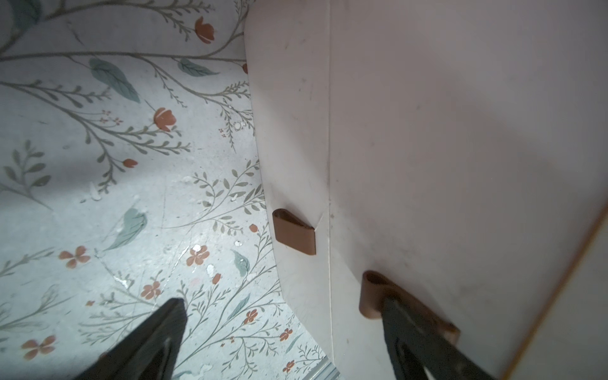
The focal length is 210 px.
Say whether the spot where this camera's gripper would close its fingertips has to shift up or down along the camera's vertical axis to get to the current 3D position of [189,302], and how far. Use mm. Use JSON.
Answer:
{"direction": "down", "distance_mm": 35}

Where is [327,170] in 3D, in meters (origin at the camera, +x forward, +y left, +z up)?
(0.107, -0.019, 0.008)

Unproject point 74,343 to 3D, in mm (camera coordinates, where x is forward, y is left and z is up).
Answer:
(133, 134, -91)

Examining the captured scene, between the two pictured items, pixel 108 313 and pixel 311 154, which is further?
pixel 108 313

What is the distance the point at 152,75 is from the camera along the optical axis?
0.382 ft

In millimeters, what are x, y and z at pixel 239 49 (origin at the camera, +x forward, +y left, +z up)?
(136, 32, 83)

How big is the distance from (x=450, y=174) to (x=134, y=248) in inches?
6.65

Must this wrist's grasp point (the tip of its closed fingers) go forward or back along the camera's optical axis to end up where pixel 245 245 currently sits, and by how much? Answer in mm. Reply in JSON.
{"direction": "forward", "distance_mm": 88}

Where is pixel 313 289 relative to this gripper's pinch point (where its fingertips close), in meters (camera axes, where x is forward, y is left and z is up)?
(0.067, -0.018, -0.022)

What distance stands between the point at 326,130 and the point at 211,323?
0.183 meters

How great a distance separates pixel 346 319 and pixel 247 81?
0.529 ft

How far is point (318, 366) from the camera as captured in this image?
0.326 meters

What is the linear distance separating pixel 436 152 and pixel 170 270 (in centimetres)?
17.0

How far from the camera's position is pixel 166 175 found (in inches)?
5.26

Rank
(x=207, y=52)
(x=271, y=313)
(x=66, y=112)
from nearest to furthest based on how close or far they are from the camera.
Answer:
1. (x=66, y=112)
2. (x=207, y=52)
3. (x=271, y=313)

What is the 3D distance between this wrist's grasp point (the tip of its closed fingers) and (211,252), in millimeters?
94

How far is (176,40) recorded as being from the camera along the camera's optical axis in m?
0.118

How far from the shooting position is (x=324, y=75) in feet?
0.292

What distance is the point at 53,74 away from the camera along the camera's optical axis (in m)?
0.097

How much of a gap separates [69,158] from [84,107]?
26 millimetres

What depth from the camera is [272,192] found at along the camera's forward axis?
164mm

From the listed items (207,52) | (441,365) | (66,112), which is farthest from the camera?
(207,52)

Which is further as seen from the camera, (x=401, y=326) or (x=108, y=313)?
(x=108, y=313)

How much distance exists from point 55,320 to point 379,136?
0.649 ft

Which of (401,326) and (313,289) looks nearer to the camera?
(401,326)

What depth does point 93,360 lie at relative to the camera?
0.465ft

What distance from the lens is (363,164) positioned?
8.8 centimetres
